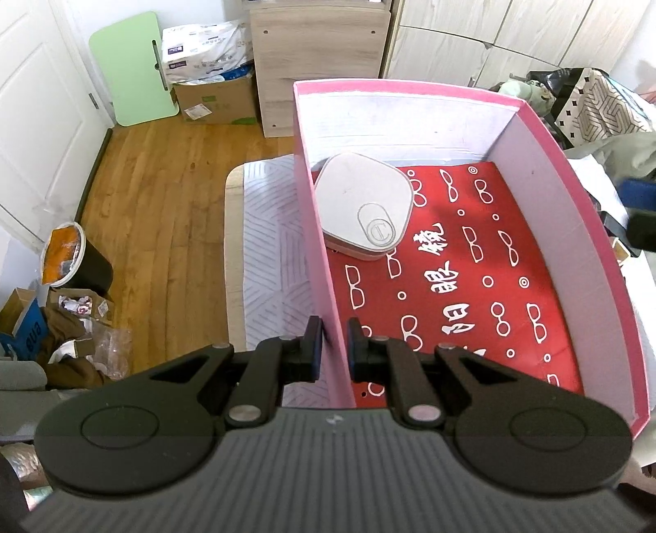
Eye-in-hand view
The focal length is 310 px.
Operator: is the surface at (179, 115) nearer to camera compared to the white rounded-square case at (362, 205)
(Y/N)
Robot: N
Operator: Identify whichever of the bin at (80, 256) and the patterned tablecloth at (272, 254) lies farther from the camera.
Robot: the bin
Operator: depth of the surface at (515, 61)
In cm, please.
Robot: 87.1 centimeters
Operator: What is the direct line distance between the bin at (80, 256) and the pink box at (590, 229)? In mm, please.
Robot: 1117 millimeters
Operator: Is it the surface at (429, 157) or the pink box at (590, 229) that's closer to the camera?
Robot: the pink box at (590, 229)
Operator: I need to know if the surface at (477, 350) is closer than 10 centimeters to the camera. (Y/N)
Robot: N
